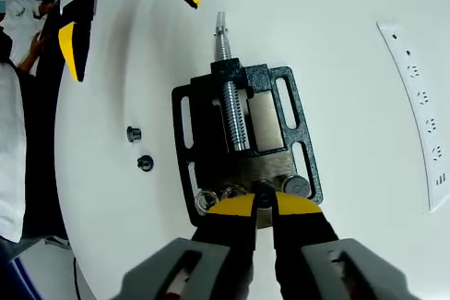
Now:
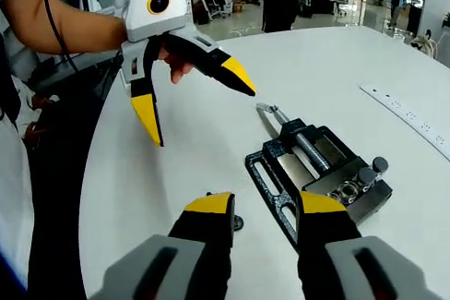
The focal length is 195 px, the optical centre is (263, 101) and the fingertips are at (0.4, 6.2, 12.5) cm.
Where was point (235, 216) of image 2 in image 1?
[145, 157]
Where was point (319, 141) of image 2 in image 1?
[259, 96]
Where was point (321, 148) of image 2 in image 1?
[255, 109]
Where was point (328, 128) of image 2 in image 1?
[292, 72]
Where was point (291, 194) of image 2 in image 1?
[202, 154]
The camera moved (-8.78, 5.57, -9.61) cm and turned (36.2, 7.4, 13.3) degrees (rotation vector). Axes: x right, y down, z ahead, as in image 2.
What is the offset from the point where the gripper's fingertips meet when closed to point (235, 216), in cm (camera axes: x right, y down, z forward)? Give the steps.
Match in image 1: (145, 157)
Lens distortion: significant, but it mostly cancels in the depth
With the camera's turn undone = (145, 157) rotated by (-36.2, -7.4, -13.3) degrees = (54, 448)
Disparity in y = 448 − 216 = 232 px
Pixels from centre = 448 − 101 = 347 px
Depth = (focal length × move down − pixels from centre × move ahead) / disparity = (195 × 5.57 − 347 × (-9.61)) / 232 = (1086.15 − (-3334.67)) / 232 = 4420.82 / 232 = 19.1 cm
Right of the camera ≈ -3.2 cm
Down from the camera ≈ 12.9 cm
From the fingertips = (right, down, depth) − fingertips = (-3.2, 12.9, 19.1) − (0.4, 6.2, 12.5) = (-3.6, 6.7, 6.6) cm
Is that point where the fingertips would close? no
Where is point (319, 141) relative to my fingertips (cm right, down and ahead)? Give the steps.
Match in image 1: (259, 96)
Lens distortion: small
With the camera's turn undone = (259, 96) rotated by (-36.2, -7.4, -13.3) degrees = (245, 241)
Disparity in y = 241 − 141 = 100 px
Pixels from centre = 241 − 101 = 140 px
Depth = (focal length × move down − pixels from centre × move ahead) / disparity = (195 × 5.57 − 140 × (-9.61)) / 100 = (1086.15 − (-1345.4)) / 100 = 2431.55 / 100 = 24.3 cm
Right of the camera ≈ 7.3 cm
Down from the camera ≈ 5.2 cm
From the fingertips = (right, down, depth) − fingertips = (7.3, 5.2, 24.3) − (0.4, 6.2, 12.5) = (6.9, -1.0, 11.8) cm
Is that point where the fingertips would close? no
